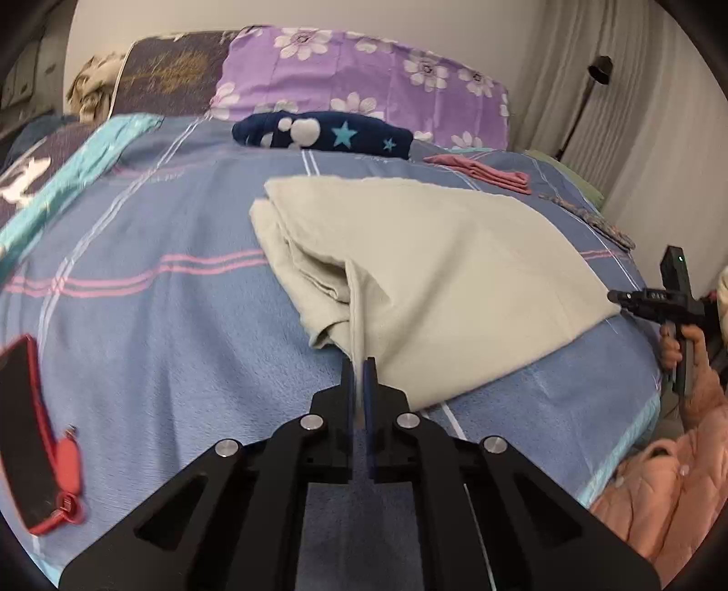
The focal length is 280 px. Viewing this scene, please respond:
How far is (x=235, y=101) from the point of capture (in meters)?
0.795

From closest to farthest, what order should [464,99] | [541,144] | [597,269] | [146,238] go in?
[146,238]
[597,269]
[464,99]
[541,144]

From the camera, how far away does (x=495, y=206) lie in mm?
380

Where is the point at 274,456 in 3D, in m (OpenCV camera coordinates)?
(-0.023, 0.042, 0.063)

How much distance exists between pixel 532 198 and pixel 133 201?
779 mm

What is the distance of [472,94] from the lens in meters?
1.078

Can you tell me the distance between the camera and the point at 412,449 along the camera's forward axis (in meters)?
0.071

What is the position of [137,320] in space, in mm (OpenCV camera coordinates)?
(-156, 17, 151)

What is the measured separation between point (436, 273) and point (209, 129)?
68.8 cm

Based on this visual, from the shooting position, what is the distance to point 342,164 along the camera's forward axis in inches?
16.12

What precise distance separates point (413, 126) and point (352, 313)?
119.6 centimetres

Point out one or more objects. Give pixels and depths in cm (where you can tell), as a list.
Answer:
- folded pink garment (482, 171): 52.4 cm
- pale green cloth (437, 273): 21.1 cm
- red-cased phone (27, 437)
- navy star-print garment (323, 132): 48.7 cm
- blue striped bed cover (150, 346): 13.9 cm

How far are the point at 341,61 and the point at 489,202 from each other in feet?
3.304

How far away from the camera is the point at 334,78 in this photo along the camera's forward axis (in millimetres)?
891

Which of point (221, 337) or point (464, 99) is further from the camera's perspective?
point (464, 99)

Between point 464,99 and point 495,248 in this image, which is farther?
point 464,99

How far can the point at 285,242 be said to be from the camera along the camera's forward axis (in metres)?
0.209

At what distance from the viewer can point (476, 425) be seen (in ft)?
0.453
